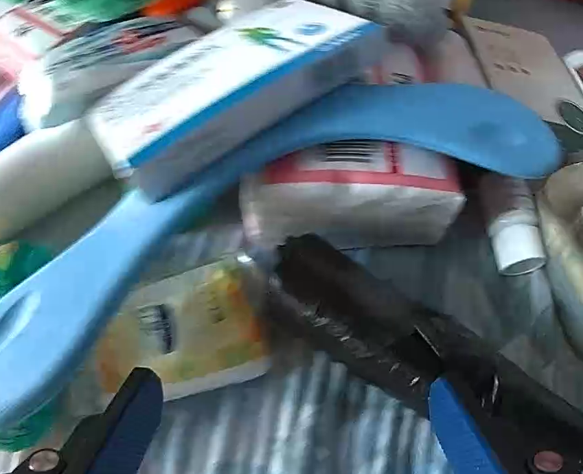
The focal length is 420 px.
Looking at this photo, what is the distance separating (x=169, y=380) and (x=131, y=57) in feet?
0.499

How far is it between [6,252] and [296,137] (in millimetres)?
134

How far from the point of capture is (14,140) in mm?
186

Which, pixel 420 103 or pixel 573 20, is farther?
pixel 573 20

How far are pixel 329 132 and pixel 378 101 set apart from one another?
0.028 m

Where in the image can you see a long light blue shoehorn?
(128,244)

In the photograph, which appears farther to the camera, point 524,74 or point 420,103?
point 524,74

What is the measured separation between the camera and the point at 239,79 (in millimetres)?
153

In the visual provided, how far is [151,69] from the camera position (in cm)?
17.6

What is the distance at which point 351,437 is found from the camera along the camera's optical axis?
155 millimetres

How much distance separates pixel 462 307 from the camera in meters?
0.183

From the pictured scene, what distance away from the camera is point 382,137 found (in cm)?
15.6

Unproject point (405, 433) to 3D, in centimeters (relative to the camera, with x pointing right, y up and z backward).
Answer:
(4.7, -8.0, -15.5)

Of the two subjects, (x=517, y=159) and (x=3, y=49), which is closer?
(x=517, y=159)

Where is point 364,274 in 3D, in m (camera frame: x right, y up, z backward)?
(0.028, -0.014, -0.157)

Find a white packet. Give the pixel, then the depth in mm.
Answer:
(354, 191), 159 mm

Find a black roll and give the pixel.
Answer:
[402, 341]

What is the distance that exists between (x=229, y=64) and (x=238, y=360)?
12.0 centimetres

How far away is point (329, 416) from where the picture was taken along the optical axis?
0.522ft

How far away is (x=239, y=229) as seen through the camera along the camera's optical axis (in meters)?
0.203
